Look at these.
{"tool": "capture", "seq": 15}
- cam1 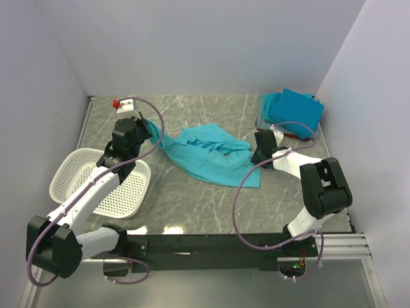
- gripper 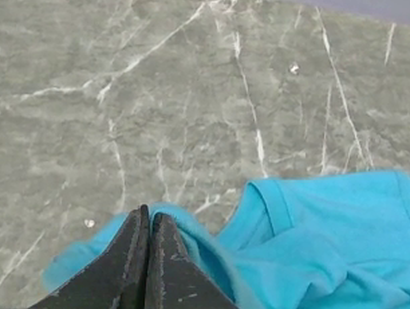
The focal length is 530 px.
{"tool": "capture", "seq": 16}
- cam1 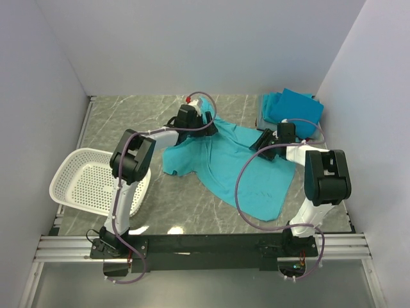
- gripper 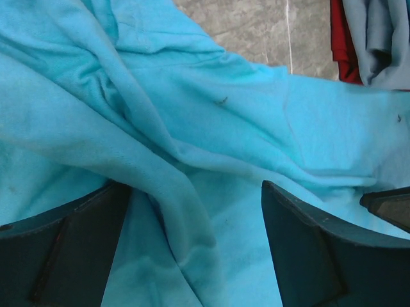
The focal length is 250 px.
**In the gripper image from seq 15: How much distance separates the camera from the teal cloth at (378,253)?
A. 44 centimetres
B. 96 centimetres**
A

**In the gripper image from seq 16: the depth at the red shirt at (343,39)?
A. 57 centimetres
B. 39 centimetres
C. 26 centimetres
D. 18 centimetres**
C

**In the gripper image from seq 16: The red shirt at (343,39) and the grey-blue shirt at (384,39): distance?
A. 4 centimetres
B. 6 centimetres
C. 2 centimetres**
A

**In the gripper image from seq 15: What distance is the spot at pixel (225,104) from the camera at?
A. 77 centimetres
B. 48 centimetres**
B

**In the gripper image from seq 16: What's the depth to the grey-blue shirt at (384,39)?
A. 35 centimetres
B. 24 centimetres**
B

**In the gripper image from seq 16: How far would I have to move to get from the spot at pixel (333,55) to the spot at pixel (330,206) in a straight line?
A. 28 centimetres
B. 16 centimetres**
B

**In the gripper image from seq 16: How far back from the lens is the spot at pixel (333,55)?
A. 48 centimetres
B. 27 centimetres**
B

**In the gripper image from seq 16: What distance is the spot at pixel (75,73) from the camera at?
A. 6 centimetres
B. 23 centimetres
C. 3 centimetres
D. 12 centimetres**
D

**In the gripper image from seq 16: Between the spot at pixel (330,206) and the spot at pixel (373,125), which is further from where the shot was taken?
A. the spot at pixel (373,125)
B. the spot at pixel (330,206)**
A

